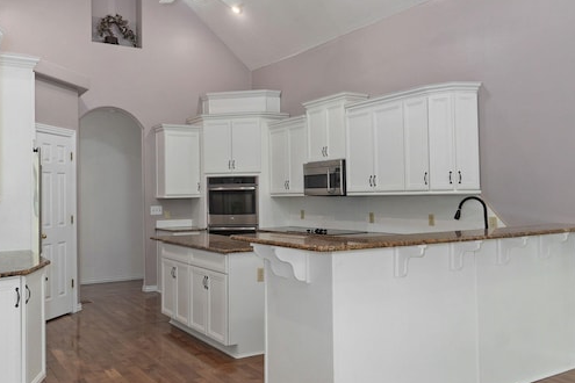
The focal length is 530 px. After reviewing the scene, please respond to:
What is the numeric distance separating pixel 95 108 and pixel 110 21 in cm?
133

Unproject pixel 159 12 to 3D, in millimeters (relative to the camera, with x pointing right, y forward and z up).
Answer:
(-1917, 7899, 2692)

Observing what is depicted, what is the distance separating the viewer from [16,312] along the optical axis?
3.10m

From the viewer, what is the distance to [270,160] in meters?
7.25

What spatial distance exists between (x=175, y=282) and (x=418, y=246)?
10.0 ft

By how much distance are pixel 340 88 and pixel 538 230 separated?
342 cm

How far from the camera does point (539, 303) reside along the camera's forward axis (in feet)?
12.6

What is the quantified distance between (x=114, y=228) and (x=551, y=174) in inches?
260

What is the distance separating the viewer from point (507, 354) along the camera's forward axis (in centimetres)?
358

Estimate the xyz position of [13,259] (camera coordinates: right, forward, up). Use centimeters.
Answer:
(-178, 341, -44)

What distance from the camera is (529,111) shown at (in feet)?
14.5

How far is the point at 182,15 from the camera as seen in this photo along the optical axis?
26.5 ft

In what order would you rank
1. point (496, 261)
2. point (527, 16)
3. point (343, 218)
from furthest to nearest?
1. point (343, 218)
2. point (527, 16)
3. point (496, 261)

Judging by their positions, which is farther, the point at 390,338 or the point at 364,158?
the point at 364,158

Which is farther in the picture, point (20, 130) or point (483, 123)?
point (483, 123)

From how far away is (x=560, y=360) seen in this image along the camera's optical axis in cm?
396

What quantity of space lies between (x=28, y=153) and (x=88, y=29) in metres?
4.02

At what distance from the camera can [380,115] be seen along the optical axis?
5296 millimetres

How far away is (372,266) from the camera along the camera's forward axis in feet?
9.72

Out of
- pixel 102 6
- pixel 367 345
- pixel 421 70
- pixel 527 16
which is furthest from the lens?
pixel 102 6

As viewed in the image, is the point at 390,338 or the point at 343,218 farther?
the point at 343,218

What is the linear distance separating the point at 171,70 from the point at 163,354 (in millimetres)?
4749

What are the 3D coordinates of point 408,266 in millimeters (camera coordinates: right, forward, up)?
(706, 3106, -438)
